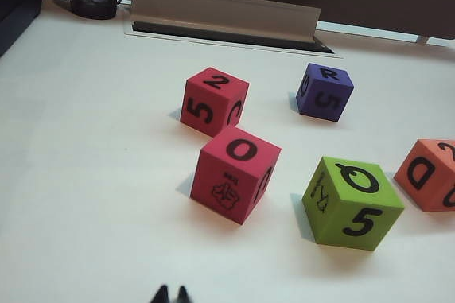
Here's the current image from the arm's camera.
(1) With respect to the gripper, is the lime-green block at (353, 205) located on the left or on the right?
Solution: right
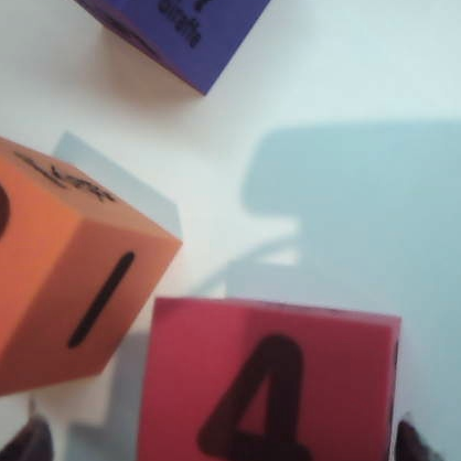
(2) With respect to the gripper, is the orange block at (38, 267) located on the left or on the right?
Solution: left
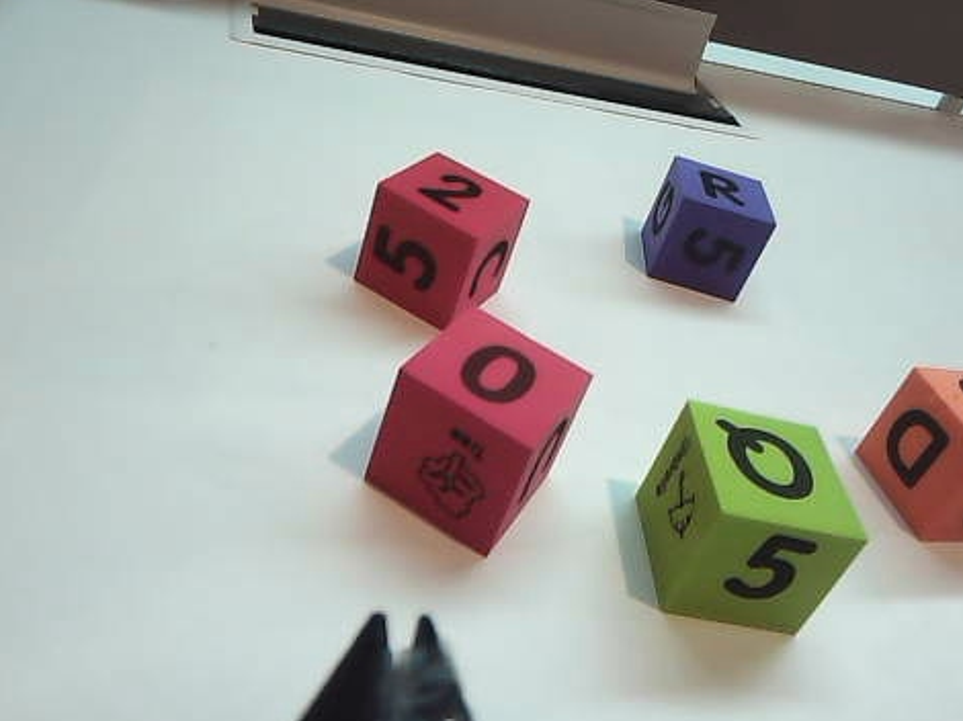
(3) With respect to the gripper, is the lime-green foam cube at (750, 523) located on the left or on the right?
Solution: right
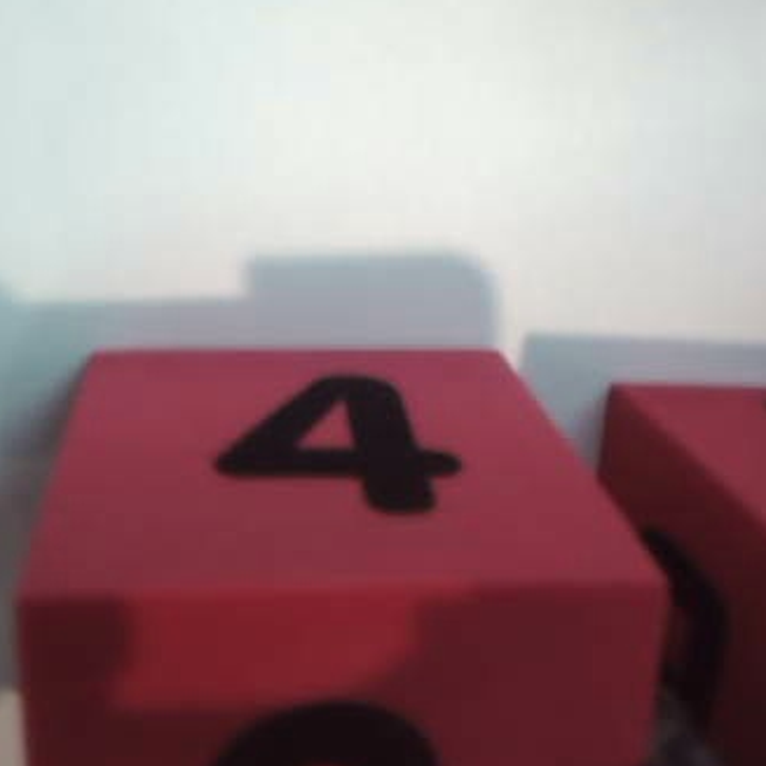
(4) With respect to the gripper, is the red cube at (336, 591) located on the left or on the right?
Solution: right
